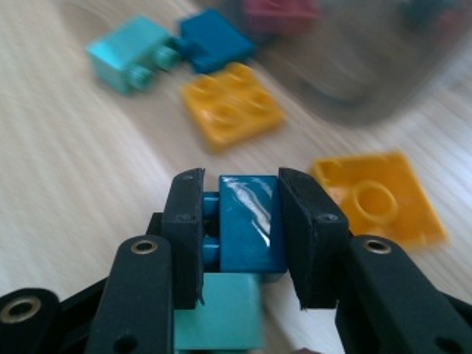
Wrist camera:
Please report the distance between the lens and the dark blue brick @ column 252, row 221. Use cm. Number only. 8.1
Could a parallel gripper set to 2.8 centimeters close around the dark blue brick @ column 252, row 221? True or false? True
